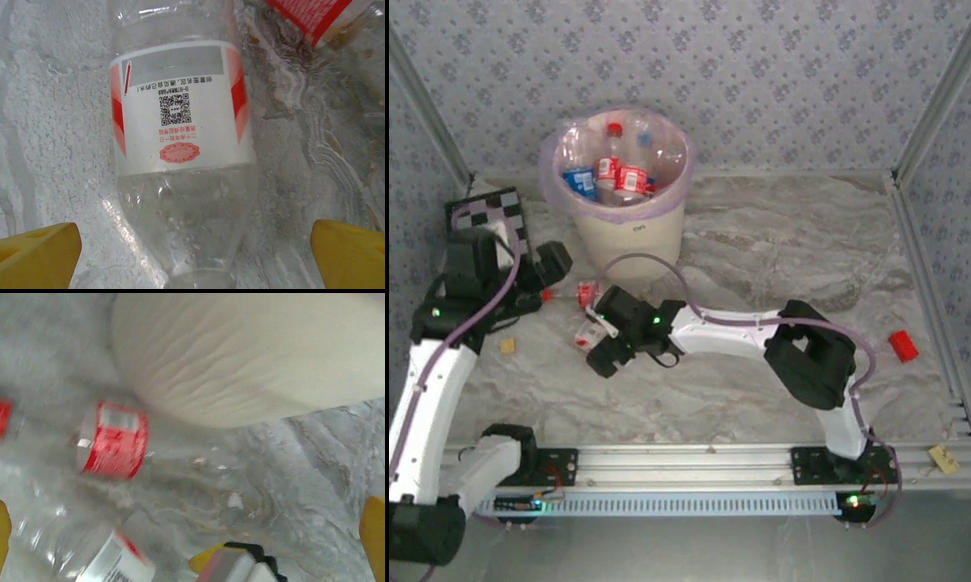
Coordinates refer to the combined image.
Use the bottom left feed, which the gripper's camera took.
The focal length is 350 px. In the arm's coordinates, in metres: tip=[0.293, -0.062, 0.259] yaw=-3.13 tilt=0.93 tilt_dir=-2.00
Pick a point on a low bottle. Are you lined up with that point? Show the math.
Low bottle: at (112, 574)
Going straight down, the gripper lands at: (36, 520)
Error right in the picture ≈ 0.050 m
Error up in the picture ≈ -0.037 m
Picture right, in the arm's axes = (cos(yaw), sin(yaw)) = (cos(-3.13), sin(-3.13)) = (-1.000, -0.012)
Picture up, in the arm's axes = (-sin(yaw), cos(yaw)) = (0.012, -1.000)
Move = error right * picture right + error up * picture up = 0.050 * (-1.000, -0.012) + (-0.037) * (0.012, -1.000) = (-0.050, 0.036) m
New position = tip + move = (0.293, -0.062) + (-0.050, 0.036) = (0.243, -0.026) m
Length of the move = sqrt((-0.050)^2 + 0.036^2) = 0.062 m
Lined up (within 0.02 m)? 0.062 >= 0.02, so no
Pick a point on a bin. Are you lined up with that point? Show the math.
Bin: at (245, 342)
Going straight down, the gripper lands at: (36, 520)
Error right in the picture ≈ 0.077 m
Error up in the picture ≈ 0.101 m
Picture right, in the arm's axes = (cos(yaw), sin(yaw)) = (cos(-3.13), sin(-3.13)) = (-1.000, -0.012)
Picture up, in the arm's axes = (-sin(yaw), cos(yaw)) = (0.012, -1.000)
Move = error right * picture right + error up * picture up = 0.077 * (-1.000, -0.012) + 0.101 * (0.012, -1.000) = (-0.076, -0.102) m
New position = tip + move = (0.293, -0.062) + (-0.076, -0.102) = (0.217, -0.164) m
Length of the move = sqrt((-0.076)^2 + (-0.102)^2) = 0.127 m
Lined up (within 0.02 m)? 0.127 >= 0.02, so no
